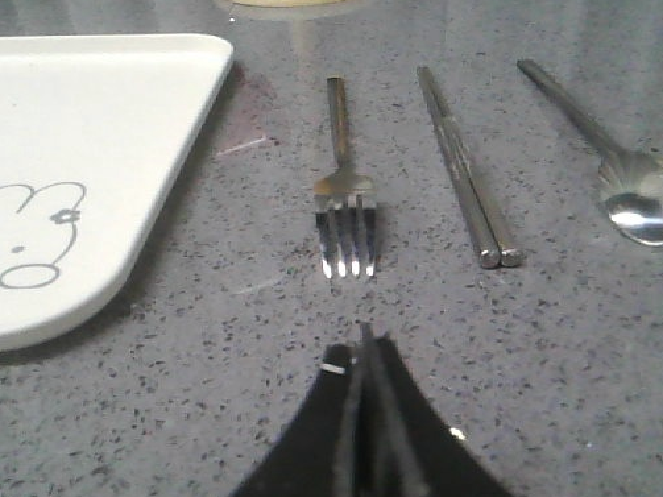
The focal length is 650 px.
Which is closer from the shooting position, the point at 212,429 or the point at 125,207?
the point at 212,429

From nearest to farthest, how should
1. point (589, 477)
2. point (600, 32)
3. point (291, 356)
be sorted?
1. point (589, 477)
2. point (291, 356)
3. point (600, 32)

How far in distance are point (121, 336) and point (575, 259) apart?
154 millimetres

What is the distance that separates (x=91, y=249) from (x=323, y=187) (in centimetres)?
8.9

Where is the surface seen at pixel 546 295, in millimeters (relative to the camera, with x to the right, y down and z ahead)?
(70, 15, 212)

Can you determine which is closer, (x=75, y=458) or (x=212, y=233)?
(x=75, y=458)

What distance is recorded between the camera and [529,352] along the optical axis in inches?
7.58

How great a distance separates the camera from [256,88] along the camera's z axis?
365 millimetres

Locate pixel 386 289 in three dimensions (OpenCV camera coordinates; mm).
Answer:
(19, 14, 219)

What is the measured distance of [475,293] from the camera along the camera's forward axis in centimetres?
21.5

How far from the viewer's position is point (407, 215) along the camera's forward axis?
0.836 ft

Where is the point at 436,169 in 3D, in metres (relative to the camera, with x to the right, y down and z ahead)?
(0.046, -0.035, 0.282)

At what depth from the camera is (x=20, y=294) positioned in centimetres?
22.5

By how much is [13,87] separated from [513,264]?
306 millimetres

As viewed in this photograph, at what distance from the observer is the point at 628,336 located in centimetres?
19.6

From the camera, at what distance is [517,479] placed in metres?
0.160

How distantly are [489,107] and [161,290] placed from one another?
196mm

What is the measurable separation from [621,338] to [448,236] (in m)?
0.070

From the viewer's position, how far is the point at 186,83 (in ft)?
1.223

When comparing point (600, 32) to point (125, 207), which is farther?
point (600, 32)

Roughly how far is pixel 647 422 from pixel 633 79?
241 millimetres

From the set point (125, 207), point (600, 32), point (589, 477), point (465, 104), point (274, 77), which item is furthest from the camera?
point (600, 32)

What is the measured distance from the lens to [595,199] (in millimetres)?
257
